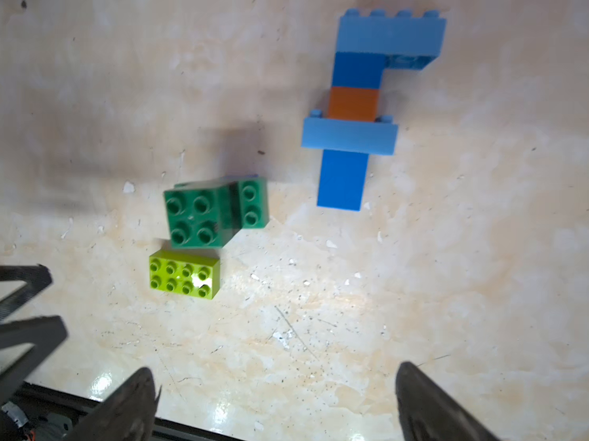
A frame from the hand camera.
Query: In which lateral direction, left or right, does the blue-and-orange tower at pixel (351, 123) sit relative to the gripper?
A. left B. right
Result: B
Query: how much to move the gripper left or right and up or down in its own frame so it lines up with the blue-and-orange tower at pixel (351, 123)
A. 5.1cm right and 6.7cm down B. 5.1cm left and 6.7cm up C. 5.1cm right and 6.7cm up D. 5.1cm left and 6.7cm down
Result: C
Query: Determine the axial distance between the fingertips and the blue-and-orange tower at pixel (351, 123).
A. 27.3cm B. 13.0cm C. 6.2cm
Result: B
